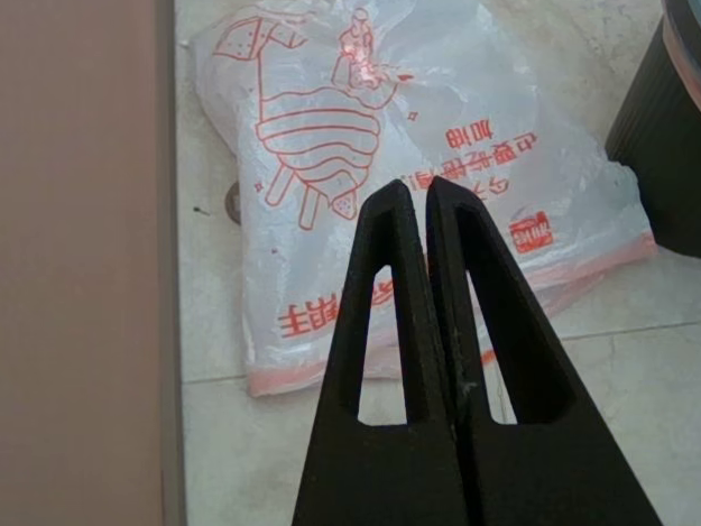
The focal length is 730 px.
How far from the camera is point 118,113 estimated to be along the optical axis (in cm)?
60.6

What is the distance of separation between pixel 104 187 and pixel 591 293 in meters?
0.466

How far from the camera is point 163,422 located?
621 millimetres

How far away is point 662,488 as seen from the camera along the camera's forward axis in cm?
66.9

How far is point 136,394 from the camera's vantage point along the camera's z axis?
0.565m

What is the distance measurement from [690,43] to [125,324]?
1.478ft

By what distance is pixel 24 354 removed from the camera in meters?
0.396

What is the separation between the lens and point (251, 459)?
2.210 feet

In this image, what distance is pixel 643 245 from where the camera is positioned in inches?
27.62

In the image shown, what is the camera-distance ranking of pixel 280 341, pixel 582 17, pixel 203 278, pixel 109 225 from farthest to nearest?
pixel 582 17 > pixel 203 278 > pixel 280 341 > pixel 109 225

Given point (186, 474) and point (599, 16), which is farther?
point (599, 16)

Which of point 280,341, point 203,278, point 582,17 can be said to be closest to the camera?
point 280,341

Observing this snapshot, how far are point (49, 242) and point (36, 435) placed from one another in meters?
0.113

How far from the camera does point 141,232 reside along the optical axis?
0.629 m

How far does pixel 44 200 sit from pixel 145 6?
0.375 metres

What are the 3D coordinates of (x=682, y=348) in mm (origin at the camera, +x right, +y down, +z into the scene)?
(319, 81, 708)

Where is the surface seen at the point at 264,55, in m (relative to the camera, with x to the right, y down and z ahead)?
(-0.082, -0.198, 0.693)

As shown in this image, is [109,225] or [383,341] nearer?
[109,225]

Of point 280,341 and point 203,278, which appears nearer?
point 280,341

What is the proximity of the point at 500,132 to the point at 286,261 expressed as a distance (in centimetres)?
26.4

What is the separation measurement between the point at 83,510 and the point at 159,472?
0.152 metres

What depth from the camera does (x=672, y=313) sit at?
0.720 metres

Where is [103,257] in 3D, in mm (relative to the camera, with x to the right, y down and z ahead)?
(-176, -5, 526)
